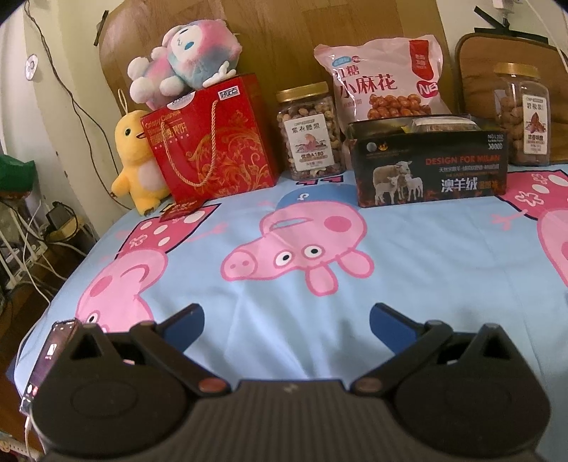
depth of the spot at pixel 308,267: 9.4in
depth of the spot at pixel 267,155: 16.1in
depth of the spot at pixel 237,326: 8.0in
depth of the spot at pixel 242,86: 13.4in
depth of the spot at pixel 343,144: 15.9in
